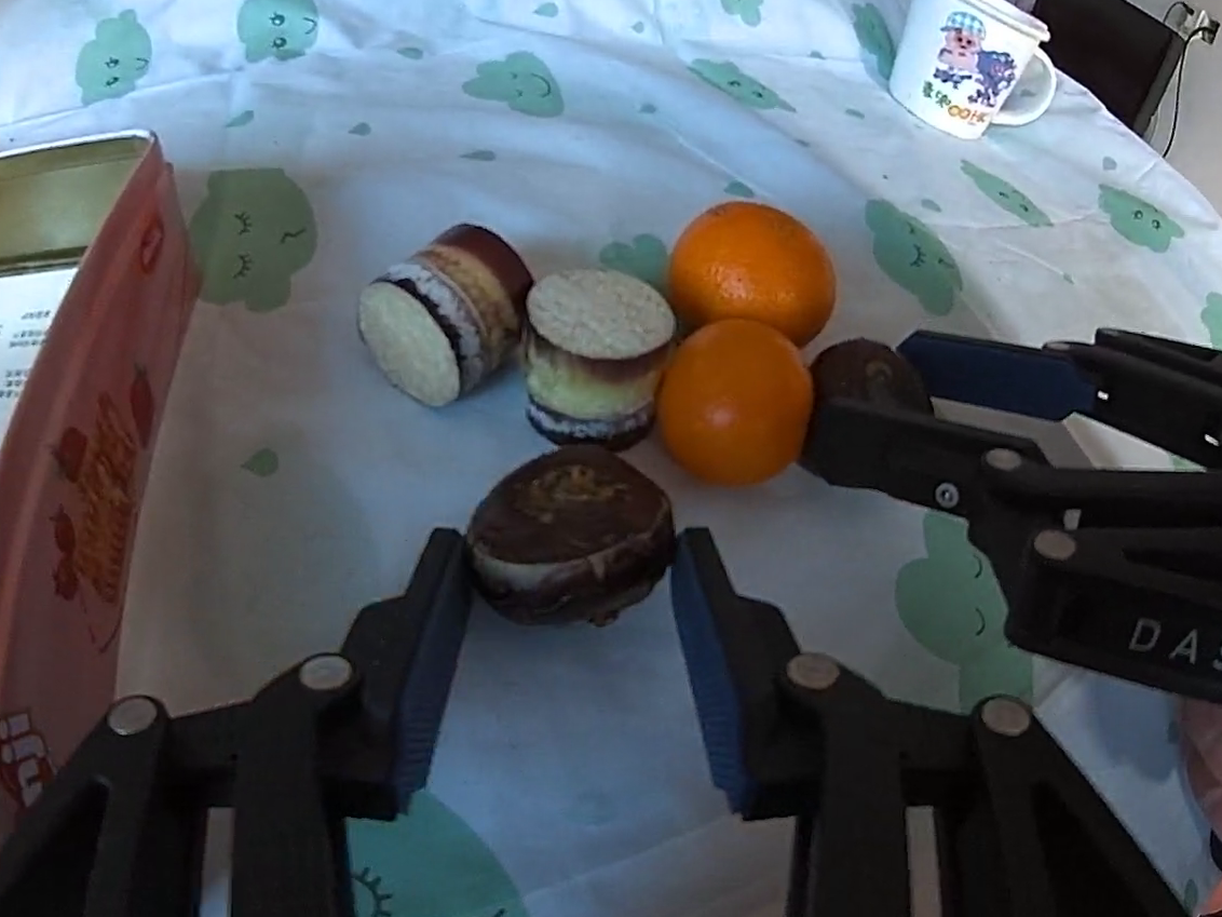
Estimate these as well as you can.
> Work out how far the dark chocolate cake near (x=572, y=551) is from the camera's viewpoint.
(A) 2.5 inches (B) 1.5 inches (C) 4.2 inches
(C) 4.2 inches
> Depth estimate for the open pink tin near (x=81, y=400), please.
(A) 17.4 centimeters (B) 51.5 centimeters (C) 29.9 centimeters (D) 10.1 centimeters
(D) 10.1 centimeters
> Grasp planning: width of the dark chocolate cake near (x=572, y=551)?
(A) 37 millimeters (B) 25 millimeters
(A) 37 millimeters
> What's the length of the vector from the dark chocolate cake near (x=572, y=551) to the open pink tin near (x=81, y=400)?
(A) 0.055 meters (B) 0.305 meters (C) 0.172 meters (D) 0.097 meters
(D) 0.097 meters
